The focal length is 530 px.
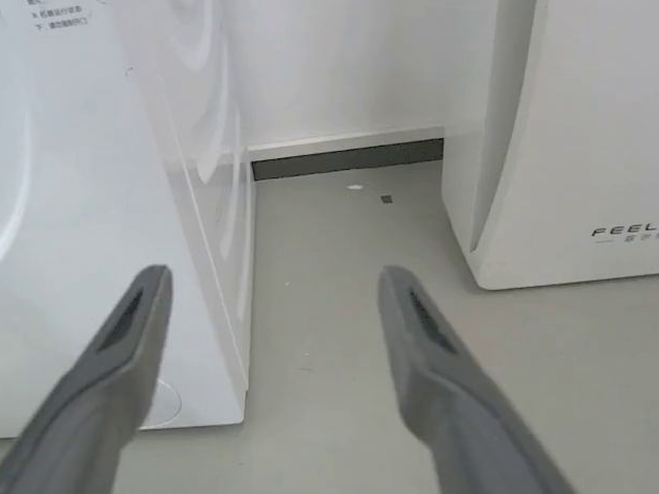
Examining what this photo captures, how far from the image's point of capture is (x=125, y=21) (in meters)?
0.293

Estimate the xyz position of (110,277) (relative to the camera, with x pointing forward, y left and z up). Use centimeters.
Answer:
(39.9, 17.5, -2.4)

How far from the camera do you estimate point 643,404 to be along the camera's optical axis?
584mm

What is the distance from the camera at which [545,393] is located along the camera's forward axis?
23.73 inches

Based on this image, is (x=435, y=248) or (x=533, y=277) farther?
(x=435, y=248)

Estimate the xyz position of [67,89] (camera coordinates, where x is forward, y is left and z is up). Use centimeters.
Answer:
(29.9, 15.8, 9.6)

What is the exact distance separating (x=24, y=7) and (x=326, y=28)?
0.592 metres

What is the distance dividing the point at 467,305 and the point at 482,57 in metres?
0.309

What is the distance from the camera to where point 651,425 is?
565 mm

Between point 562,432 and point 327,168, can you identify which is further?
point 327,168

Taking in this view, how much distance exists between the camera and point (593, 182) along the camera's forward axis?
0.585 m

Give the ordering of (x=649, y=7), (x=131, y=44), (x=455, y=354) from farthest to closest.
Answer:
(x=649, y=7)
(x=131, y=44)
(x=455, y=354)

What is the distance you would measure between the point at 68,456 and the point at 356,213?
2.715 feet

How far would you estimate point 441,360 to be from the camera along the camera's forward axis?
0.292ft

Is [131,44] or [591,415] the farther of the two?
[591,415]

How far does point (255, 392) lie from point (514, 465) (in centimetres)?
57.9

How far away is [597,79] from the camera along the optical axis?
50.0cm

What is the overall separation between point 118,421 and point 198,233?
0.352m

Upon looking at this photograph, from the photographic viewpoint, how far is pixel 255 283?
773 mm

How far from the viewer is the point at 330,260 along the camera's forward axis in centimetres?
79.7

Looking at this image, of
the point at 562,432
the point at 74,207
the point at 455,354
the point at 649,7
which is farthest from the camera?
the point at 562,432

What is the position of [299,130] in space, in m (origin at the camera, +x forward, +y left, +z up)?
(0.914, 0.054, 0.205)

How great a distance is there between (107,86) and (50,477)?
0.286 m
